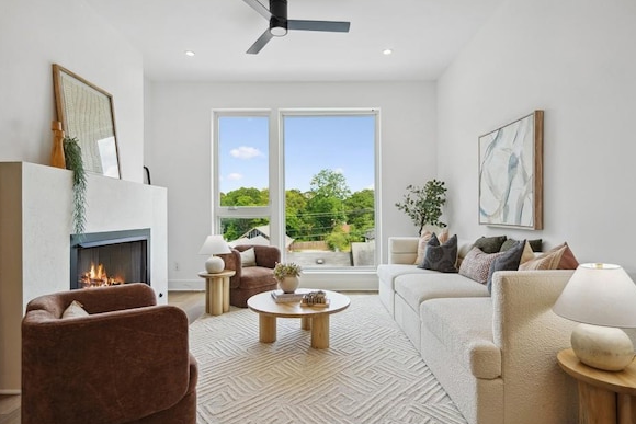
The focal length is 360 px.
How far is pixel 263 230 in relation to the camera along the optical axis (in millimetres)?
5248

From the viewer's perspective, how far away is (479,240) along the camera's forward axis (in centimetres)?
343

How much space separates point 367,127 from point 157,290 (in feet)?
11.6

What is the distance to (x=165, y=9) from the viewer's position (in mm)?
3303

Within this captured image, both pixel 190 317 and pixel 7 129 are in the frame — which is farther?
pixel 190 317

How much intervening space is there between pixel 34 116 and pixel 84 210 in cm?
76

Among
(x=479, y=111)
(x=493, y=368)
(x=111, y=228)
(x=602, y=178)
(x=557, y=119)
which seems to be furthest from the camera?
(x=479, y=111)

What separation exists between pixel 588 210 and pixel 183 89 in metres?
4.92

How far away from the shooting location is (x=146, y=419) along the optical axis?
1589 millimetres

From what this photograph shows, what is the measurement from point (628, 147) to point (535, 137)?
2.79ft

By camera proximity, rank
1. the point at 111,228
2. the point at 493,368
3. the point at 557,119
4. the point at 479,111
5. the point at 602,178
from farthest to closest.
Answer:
the point at 479,111
the point at 111,228
the point at 557,119
the point at 602,178
the point at 493,368

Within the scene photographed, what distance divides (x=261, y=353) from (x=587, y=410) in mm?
2099

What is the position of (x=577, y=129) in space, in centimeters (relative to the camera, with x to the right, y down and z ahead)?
(172, -54, 240)

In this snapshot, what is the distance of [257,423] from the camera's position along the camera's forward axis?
6.30 feet

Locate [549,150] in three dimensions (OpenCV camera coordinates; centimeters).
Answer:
(173, -46, 271)

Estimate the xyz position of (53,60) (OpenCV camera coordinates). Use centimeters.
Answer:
(-210, -120, 288)

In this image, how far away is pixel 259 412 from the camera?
2.02 m

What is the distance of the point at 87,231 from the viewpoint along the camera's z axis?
283cm

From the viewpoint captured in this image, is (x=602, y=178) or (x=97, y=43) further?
(x=97, y=43)

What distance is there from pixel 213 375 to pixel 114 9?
10.8 feet

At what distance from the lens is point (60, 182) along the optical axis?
2.56 meters

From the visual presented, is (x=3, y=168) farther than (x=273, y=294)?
No

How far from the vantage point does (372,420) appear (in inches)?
76.7
